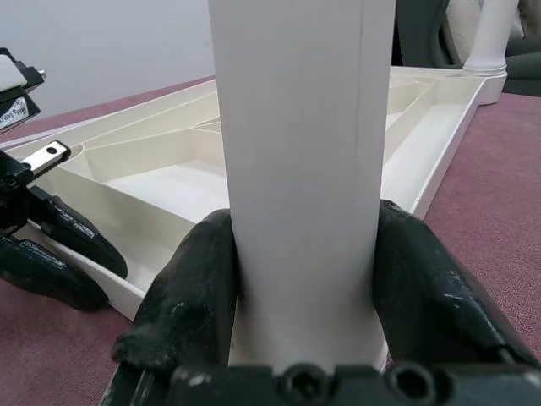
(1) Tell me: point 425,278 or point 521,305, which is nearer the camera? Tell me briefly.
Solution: Pretty sure it's point 425,278.
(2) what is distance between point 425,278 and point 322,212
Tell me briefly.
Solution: Roughly 0.023 meters.
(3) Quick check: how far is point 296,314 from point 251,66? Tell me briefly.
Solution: I get 0.055 meters.
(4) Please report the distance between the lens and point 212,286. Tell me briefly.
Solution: Approximately 0.065 meters.
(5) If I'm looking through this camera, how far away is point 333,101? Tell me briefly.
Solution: About 0.065 meters from the camera.
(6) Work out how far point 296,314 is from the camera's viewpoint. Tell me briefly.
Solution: 0.080 meters, roughly.
